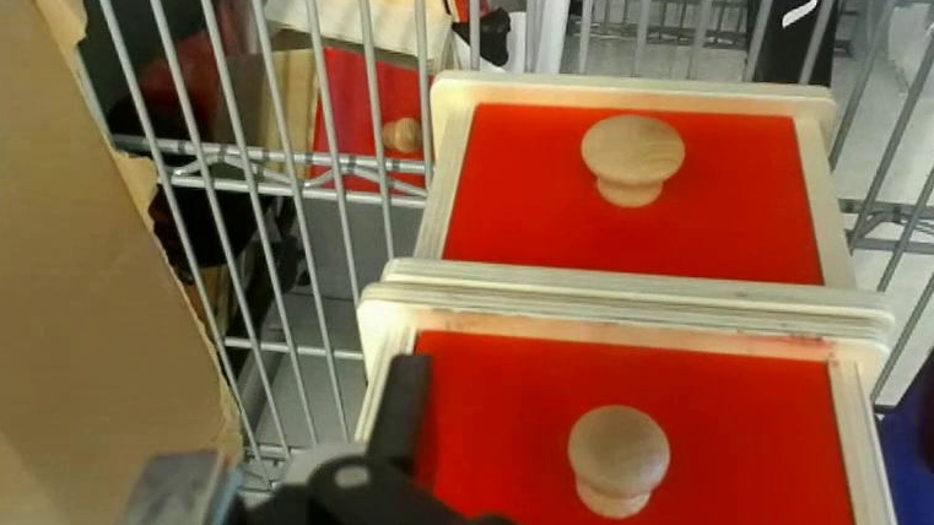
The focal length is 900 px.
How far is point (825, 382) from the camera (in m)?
0.25
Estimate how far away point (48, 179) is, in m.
0.36
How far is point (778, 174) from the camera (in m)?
0.30
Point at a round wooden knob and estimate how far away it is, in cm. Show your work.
Location: (633, 147)
Opposite edges: (584, 161), (683, 161)
Size in pixels = 683 − 584 = 99 px
Actual size ≈ 3.1 cm
Depth = focal length × actual size ÷ size in pixels = 900 × 3.1 ÷ 99 = 28.2 cm
